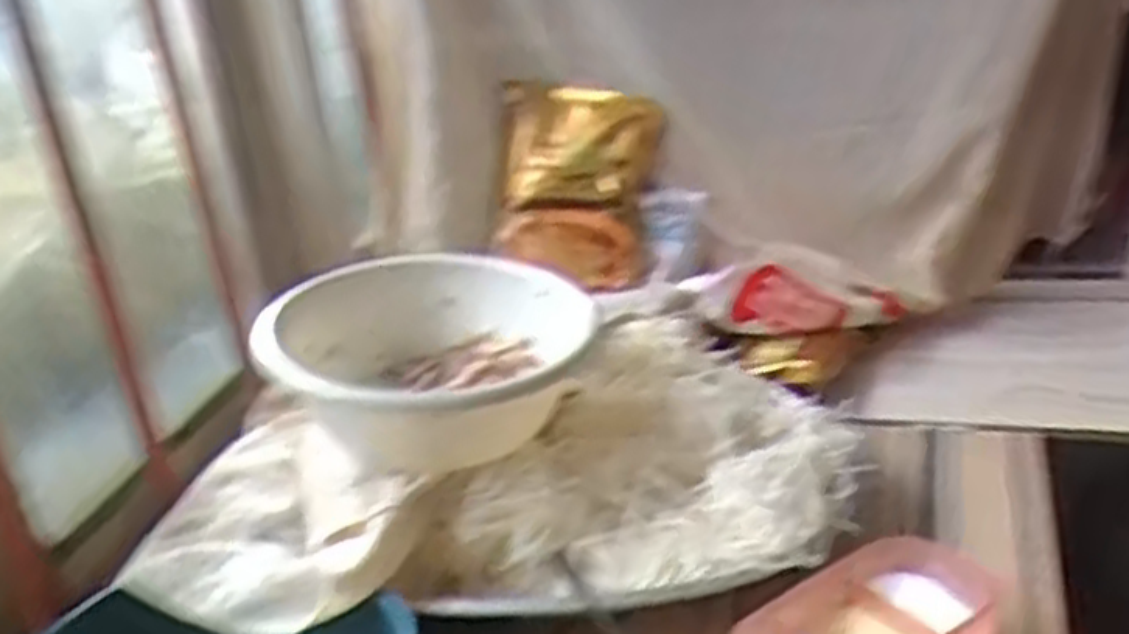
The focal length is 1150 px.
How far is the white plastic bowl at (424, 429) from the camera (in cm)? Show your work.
Edges: (248, 338), (593, 338)
Physical size ≈ 27.8 cm
Size in pixels = 593 − 248 = 345 px
Distance = focal length × physical size ÷ size in pixels = 1150 × 27.8 ÷ 345 = 92.7 cm
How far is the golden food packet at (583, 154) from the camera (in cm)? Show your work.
Edges: (504, 135), (664, 135)
Physical size ≈ 17.6 cm
Size in pixels = 664 − 504 = 160 px
Distance = focal length × physical size ÷ size in pixels = 1150 × 17.6 ÷ 160 = 126.5 cm
